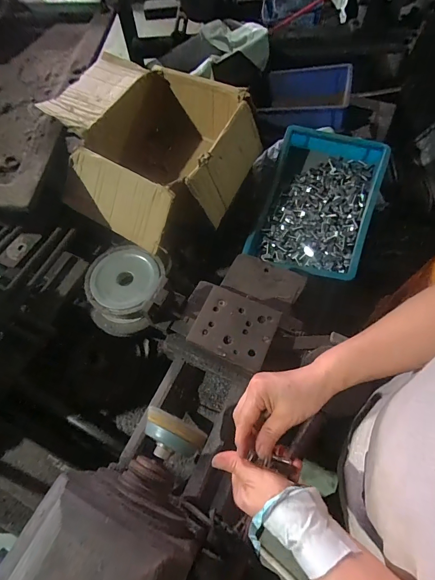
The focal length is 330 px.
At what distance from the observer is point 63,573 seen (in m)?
0.27

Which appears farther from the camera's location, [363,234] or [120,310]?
[363,234]

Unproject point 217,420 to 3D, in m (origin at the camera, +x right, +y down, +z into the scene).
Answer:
(-0.001, 0.192, 0.492)

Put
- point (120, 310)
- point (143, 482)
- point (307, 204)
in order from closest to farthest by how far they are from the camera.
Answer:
point (143, 482)
point (120, 310)
point (307, 204)

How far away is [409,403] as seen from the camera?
0.27m

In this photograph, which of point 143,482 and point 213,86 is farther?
point 213,86

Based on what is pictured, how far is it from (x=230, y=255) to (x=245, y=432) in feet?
1.76

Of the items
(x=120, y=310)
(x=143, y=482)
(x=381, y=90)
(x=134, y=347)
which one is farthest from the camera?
(x=381, y=90)

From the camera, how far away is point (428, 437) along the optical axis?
233 millimetres

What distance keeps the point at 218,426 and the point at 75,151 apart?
598mm

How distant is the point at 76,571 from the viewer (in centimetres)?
26.8

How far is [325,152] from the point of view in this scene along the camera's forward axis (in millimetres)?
849

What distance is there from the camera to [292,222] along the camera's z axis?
0.82 metres

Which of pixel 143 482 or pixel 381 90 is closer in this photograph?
pixel 143 482

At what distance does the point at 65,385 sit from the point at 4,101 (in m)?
0.72

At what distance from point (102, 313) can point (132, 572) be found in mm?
464

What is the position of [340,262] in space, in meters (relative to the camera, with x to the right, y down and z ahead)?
(0.274, -0.061, 0.750)

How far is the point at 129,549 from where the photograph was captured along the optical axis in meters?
0.27

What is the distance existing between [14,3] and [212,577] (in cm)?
144.3

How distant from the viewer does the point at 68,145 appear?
69.8 cm

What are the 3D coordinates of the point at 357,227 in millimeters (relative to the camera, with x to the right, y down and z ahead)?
(324, -145, 776)

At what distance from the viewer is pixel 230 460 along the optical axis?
1.205 ft

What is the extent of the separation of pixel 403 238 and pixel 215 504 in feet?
4.67
